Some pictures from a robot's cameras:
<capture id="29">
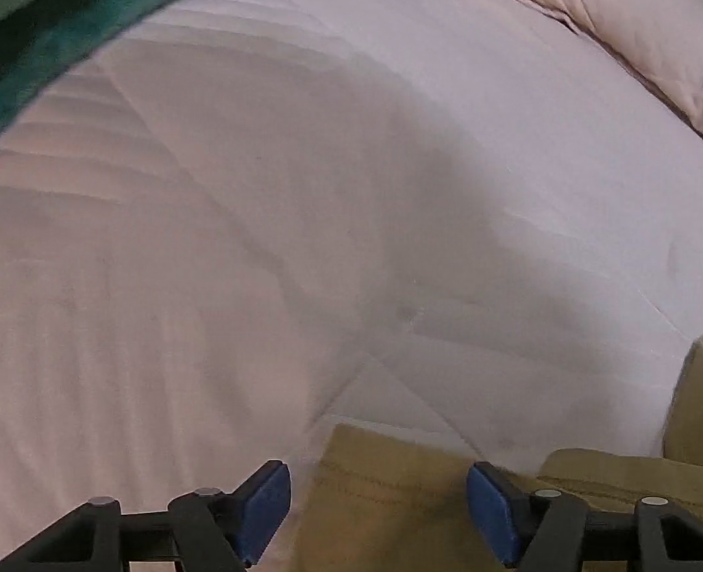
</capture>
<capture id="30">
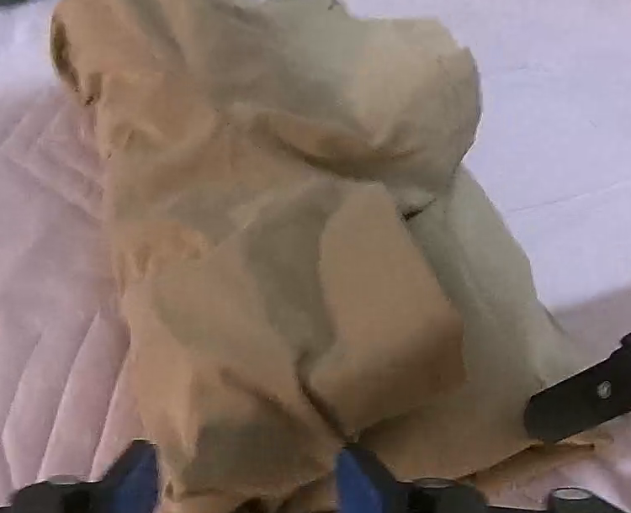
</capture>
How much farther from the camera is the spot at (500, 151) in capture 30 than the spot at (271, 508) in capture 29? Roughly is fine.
26 cm
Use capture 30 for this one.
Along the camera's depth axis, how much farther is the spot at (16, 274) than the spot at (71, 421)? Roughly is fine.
5 cm
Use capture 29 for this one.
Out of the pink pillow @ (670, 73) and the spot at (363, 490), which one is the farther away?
The pink pillow @ (670, 73)
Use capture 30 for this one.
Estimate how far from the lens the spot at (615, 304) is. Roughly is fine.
29 cm
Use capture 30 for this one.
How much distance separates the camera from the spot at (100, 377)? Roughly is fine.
22 cm
